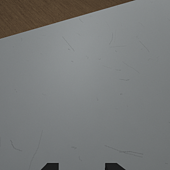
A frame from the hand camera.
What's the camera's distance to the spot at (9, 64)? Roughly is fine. approx. 254 mm
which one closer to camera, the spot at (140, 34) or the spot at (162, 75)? the spot at (162, 75)
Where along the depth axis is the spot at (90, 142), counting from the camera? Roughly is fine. approx. 209 mm
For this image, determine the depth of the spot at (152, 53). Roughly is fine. approx. 335 mm
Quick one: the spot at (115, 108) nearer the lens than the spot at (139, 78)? yes
